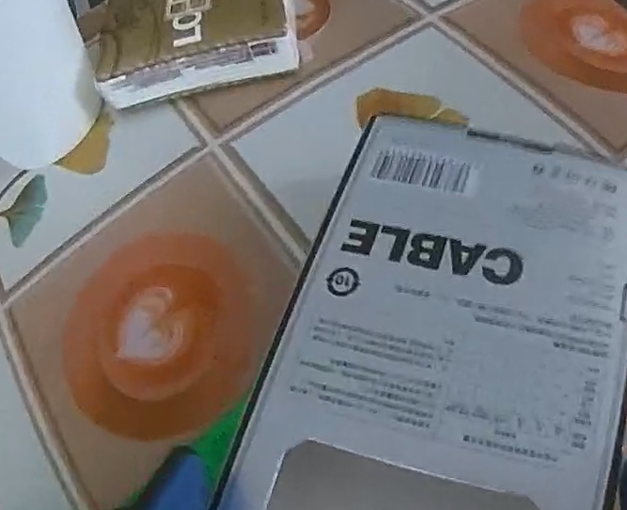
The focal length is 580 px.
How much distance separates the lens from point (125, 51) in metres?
0.206

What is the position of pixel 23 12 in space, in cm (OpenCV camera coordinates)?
(-9.9, -8.1, 16.5)

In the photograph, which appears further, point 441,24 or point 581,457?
point 441,24

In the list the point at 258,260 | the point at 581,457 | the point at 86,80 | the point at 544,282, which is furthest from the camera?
the point at 86,80

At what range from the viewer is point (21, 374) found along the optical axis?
0.595 ft

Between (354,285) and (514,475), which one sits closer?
(514,475)

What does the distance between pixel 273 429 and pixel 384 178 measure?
0.064m

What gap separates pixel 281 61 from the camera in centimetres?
20.9

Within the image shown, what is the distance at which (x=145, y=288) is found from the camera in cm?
18.6

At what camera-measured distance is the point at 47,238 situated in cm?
20.5

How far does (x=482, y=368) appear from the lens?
10.8 centimetres

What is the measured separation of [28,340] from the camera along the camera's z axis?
18.7 cm

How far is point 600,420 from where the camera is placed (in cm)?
9.7

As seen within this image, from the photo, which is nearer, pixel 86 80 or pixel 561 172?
pixel 561 172

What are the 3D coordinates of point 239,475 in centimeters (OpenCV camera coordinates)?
(-1.5, 4.2, 10.6)

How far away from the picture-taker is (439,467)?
9.9 centimetres

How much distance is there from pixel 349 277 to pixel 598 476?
0.216 ft

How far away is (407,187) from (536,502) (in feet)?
0.250

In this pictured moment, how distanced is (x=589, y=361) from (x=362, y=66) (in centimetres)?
14.9

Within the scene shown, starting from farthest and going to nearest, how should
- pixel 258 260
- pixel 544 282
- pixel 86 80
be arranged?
pixel 86 80 → pixel 258 260 → pixel 544 282

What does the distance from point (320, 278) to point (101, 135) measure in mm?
143

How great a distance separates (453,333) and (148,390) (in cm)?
10.0

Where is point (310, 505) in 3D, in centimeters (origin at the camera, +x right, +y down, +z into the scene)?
(-0.2, 4.6, 10.1)
